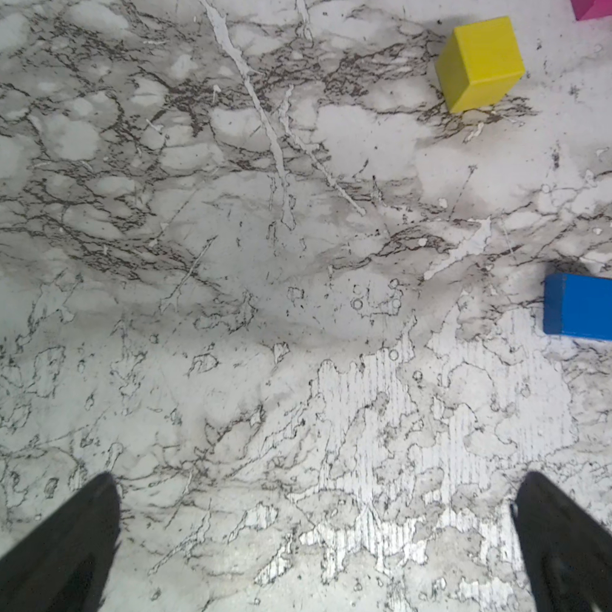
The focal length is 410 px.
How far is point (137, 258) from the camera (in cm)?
21.3
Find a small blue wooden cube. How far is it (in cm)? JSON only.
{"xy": [578, 297], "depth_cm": 20.6}
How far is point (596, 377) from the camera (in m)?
0.217
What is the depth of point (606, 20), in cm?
24.4
